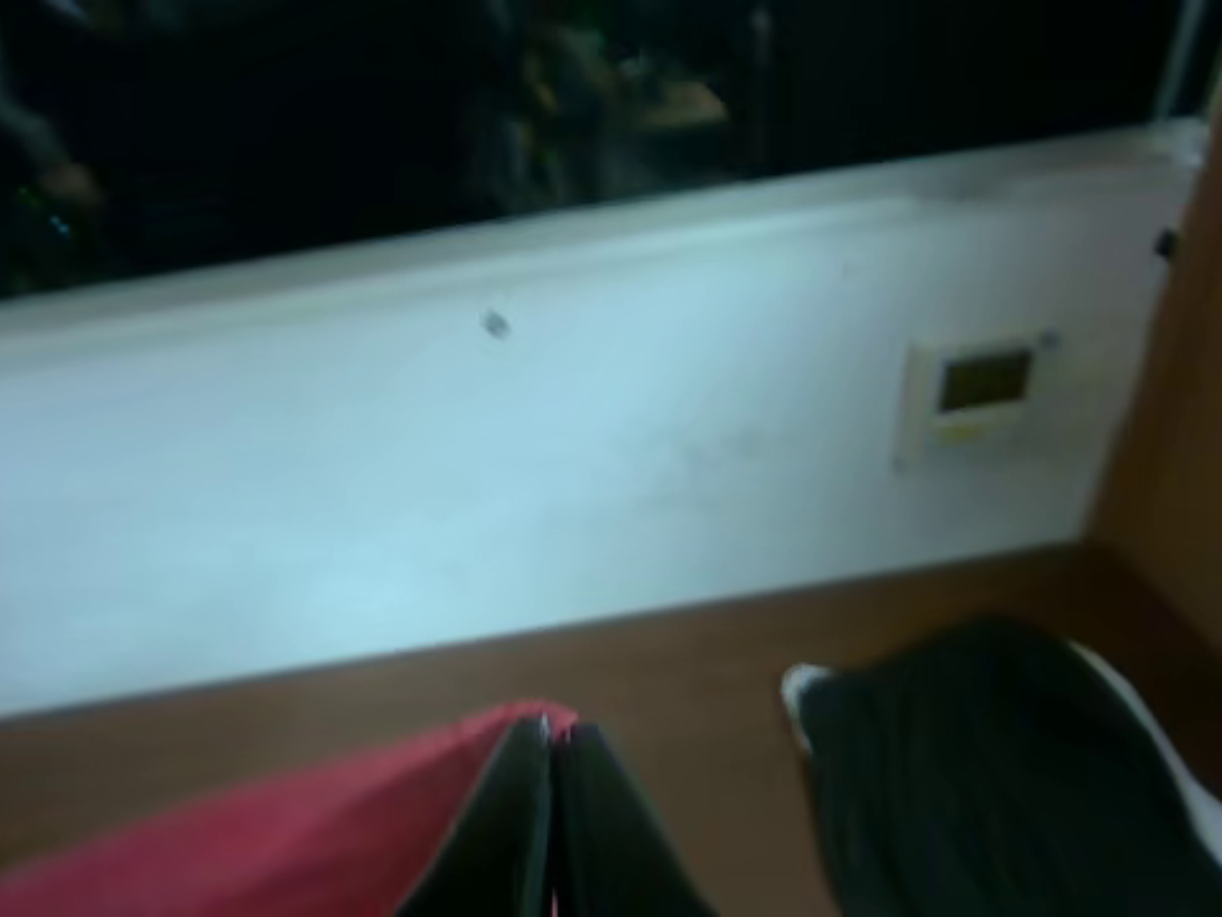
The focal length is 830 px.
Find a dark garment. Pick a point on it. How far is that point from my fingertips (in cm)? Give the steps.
Where the fingertips would meet: pixel (548, 759), depth ≈ 9.5 cm
Dark garment: pixel (1001, 806), depth ≈ 60.7 cm
Ahead = object depth - fingertip depth = 60.7 - 9.5 = 51.2 cm
Right of the fingertips ≈ 33.5 cm
Down from the fingertips ≈ 22.5 cm
Total distance = sqrt(ahead^2 + right^2 + down^2) = sqrt(51.2^2 + 33.5^2 + 22.5^2) = 65.2 cm
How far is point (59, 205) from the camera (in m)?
0.564
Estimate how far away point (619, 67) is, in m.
0.560
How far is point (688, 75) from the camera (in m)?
0.568
